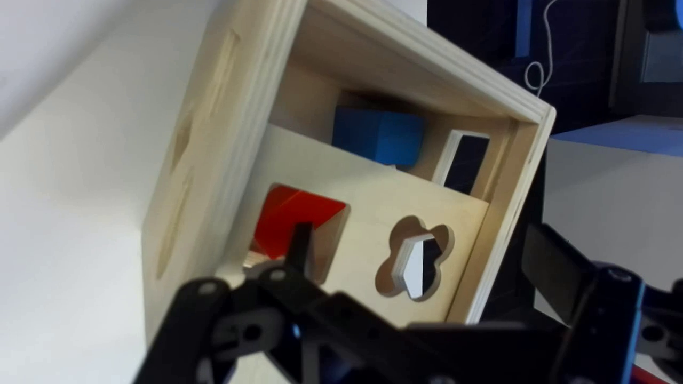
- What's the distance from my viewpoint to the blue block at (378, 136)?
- 0.232m
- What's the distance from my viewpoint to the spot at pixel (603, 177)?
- 1.263m
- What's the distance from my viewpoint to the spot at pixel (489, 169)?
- 0.198m
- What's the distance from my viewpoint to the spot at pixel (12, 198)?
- 0.213m
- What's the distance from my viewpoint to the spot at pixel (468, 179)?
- 1.408m
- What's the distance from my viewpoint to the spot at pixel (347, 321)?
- 0.089m
